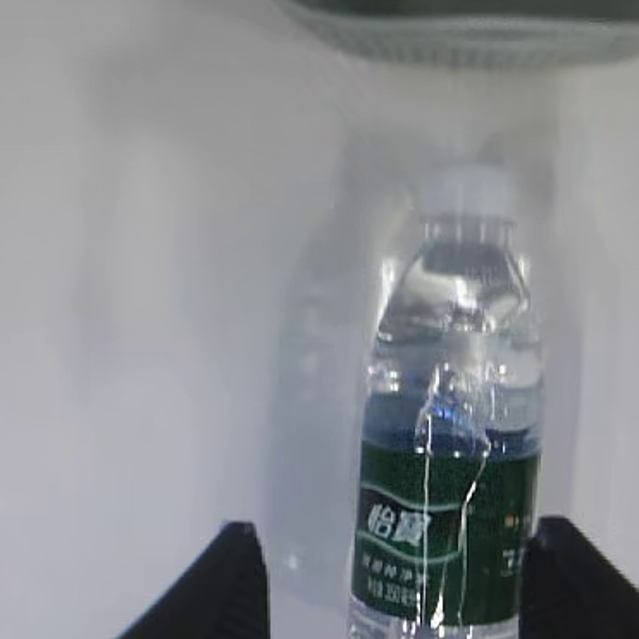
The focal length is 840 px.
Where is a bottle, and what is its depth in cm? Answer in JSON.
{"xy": [452, 421], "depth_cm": 26.1}
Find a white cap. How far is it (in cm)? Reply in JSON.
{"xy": [471, 188], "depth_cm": 26.7}
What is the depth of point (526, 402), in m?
0.27
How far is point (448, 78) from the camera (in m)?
0.31
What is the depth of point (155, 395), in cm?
32.3
